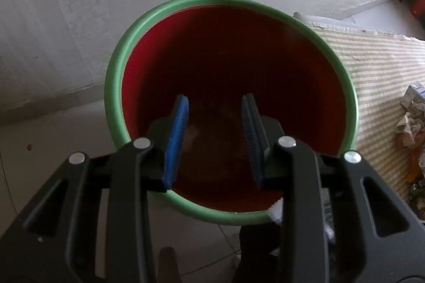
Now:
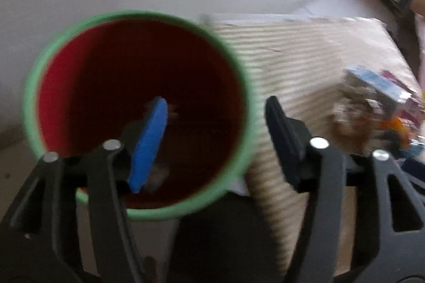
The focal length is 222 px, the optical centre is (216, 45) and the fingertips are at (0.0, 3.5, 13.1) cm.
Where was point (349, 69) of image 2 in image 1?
[411, 85]
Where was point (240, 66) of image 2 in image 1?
[342, 69]
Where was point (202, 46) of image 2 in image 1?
[299, 43]
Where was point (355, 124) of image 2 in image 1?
[415, 137]
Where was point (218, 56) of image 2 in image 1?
[318, 56]
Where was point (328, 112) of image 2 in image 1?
[394, 123]
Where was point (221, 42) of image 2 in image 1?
[324, 44]
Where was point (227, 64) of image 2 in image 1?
[328, 65]
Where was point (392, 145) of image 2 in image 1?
out of view
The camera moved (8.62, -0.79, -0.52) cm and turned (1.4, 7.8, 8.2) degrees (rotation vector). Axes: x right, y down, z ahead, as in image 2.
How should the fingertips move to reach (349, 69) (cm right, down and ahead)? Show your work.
In image 1: (411, 85)
Lens distortion: too large to triangulate
Estimated depth ≈ 29.9 cm
Right of the camera ≈ 20.7 cm
Down from the camera ≈ 3.7 cm
From the fingertips = (right, down, depth) − fingertips = (20.7, 3.7, 29.9) − (0.0, 3.5, 13.1) = (20.7, 0.2, 16.8) cm
Between the fingers? no
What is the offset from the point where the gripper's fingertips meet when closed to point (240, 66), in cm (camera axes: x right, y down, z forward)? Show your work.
In image 1: (342, 69)
Lens distortion: too large to triangulate
Estimated depth ≈ 24.0 cm
Right of the camera = (x − centre x) × depth / focal length = (240 − 216) × 24.0 / 222 = 2.6 cm
Down from the camera = (y − centre y) × depth / focal length = (66 − 45) × 24.0 / 222 = 2.3 cm
From the fingertips = (right, down, depth) − fingertips = (2.6, 2.3, 24.0) − (0.0, 3.5, 13.1) = (2.6, -1.2, 10.9) cm
Between the fingers? no
